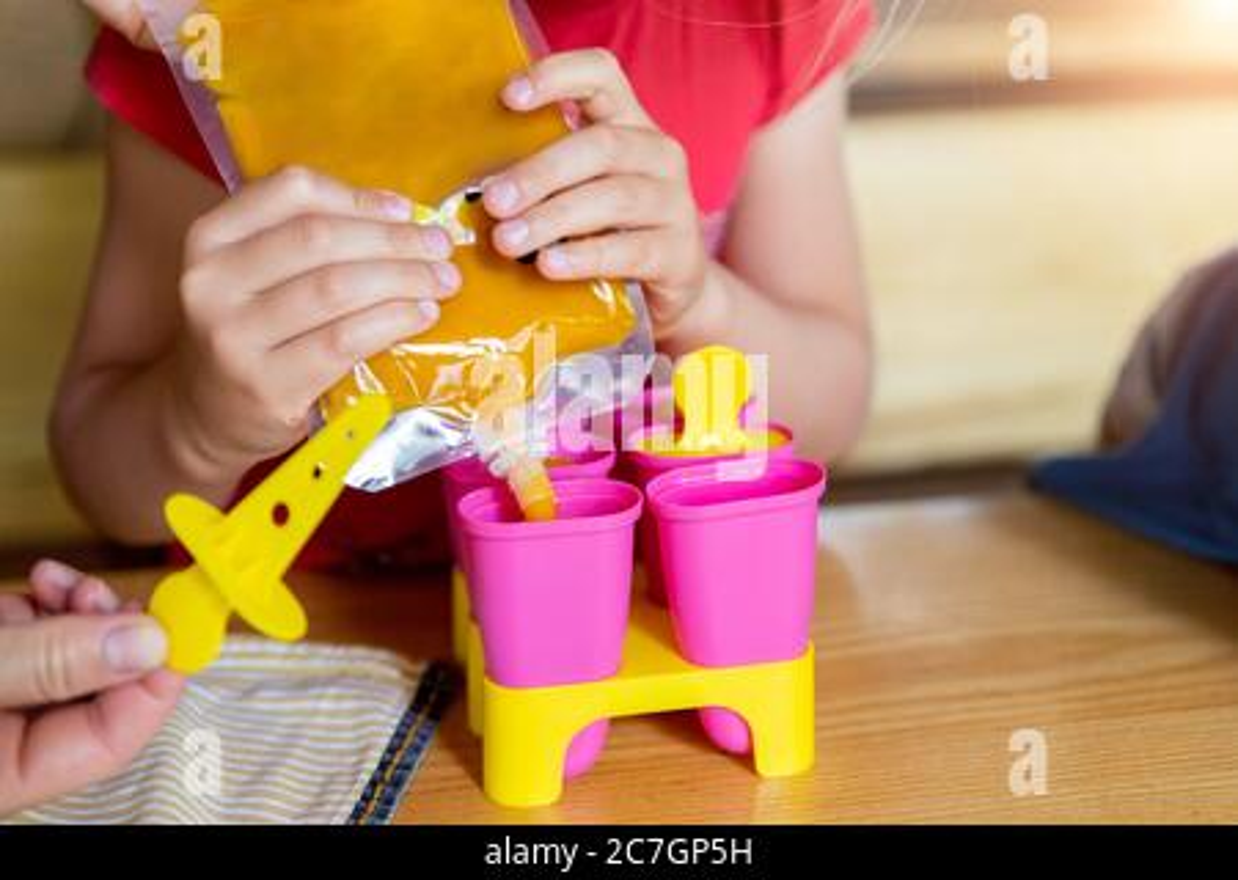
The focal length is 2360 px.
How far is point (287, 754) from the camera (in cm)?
82.9
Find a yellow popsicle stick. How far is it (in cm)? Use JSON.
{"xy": [257, 543], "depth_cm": 70.4}
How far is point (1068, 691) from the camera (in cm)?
86.8
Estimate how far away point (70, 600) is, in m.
0.748
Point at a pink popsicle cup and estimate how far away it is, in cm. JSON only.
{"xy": [738, 565], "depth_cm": 77.7}
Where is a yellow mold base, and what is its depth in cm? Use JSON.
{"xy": [631, 691], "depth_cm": 79.1}
